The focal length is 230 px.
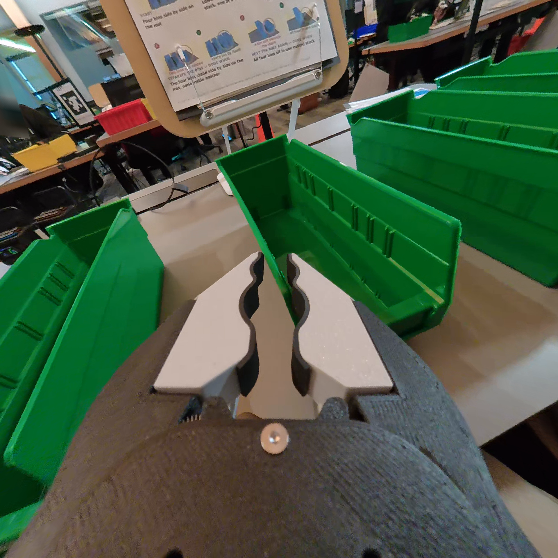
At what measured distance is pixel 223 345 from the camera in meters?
0.08

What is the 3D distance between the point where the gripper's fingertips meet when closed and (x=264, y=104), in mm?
356

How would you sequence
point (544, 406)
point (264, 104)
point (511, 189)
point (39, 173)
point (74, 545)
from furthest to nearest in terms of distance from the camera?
point (39, 173)
point (264, 104)
point (511, 189)
point (544, 406)
point (74, 545)

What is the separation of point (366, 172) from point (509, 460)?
333 millimetres

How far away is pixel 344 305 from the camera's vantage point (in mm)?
93

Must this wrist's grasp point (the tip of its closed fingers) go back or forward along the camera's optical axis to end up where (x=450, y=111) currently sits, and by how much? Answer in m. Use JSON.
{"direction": "forward", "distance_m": 0.135}

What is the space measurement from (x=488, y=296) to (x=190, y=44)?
0.49 meters

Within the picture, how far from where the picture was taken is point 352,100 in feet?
7.76

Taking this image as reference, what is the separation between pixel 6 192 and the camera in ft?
4.35

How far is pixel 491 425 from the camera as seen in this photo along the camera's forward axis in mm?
143

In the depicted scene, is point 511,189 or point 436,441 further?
point 511,189

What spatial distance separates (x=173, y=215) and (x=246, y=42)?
0.31m

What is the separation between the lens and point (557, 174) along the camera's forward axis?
153 mm

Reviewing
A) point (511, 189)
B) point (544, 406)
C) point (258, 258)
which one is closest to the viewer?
point (258, 258)

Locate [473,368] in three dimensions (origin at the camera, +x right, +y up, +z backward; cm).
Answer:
(13.8, -6.4, -16.6)

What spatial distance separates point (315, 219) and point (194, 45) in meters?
0.32

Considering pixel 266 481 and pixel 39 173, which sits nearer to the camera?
pixel 266 481

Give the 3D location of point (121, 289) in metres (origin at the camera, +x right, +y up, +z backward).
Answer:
(-0.145, -0.010, -0.216)

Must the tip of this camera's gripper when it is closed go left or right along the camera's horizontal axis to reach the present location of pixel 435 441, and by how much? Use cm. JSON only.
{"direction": "right", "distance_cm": 3.6}

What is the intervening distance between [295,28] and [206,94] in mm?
173

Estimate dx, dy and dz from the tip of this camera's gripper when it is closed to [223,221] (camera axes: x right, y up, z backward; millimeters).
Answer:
(-97, 86, -256)

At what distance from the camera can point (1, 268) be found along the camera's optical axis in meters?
0.49

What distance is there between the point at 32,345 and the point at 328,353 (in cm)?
27.4

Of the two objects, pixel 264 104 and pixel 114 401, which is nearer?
pixel 114 401

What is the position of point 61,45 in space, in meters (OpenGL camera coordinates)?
(-4.233, 4.539, -4.556)

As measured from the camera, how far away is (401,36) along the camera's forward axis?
194.1 centimetres

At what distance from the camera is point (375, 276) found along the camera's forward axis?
0.21 metres
